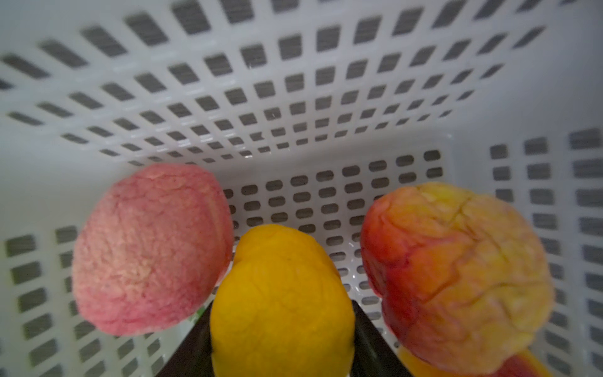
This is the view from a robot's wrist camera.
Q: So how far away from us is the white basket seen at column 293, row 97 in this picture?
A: 7.4 centimeters.
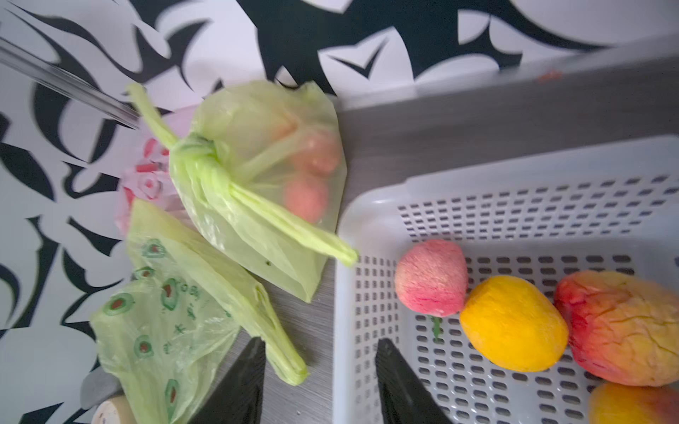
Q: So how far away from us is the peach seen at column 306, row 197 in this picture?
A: 29.2 centimeters.
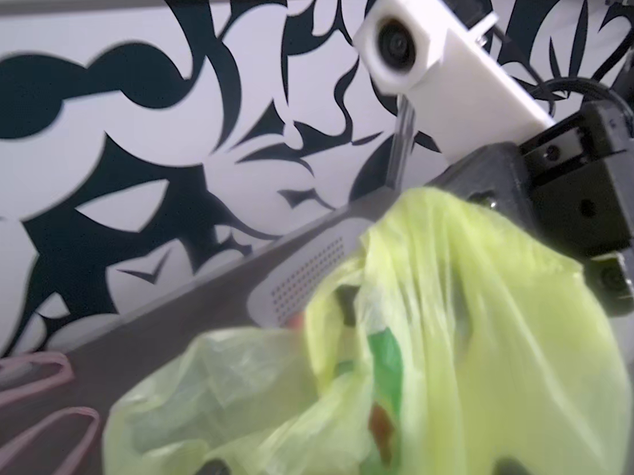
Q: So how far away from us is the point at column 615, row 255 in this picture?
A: 11.5 centimeters.
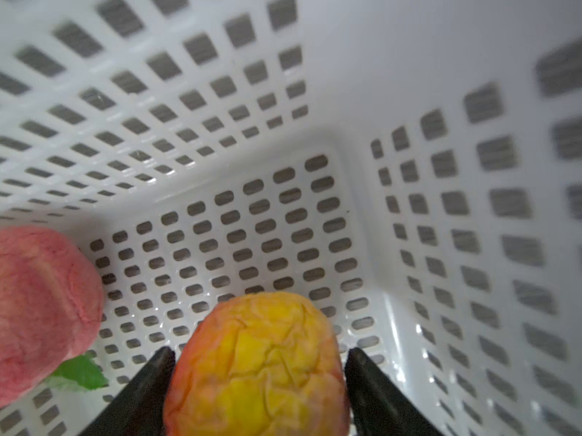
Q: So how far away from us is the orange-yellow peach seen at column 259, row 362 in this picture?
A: 7.1 centimeters.
